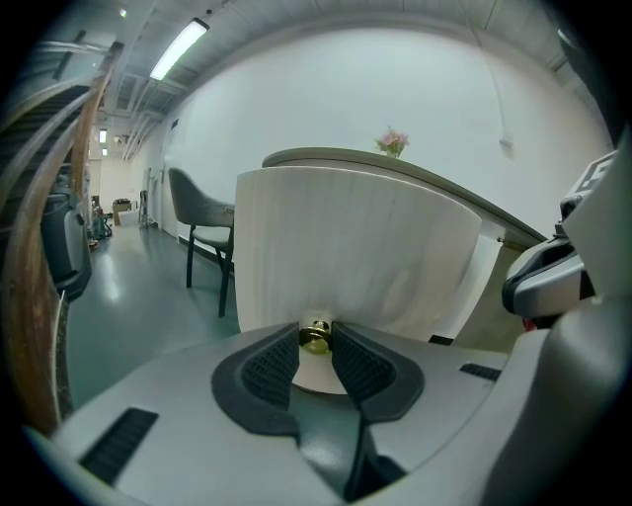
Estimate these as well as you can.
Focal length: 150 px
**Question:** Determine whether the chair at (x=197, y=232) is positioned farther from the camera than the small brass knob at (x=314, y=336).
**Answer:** yep

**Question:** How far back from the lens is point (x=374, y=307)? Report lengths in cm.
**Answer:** 10.8cm

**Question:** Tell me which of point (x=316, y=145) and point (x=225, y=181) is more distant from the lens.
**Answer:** point (x=225, y=181)

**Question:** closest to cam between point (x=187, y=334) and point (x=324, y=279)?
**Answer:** point (x=324, y=279)

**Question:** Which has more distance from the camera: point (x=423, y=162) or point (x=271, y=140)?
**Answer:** point (x=271, y=140)

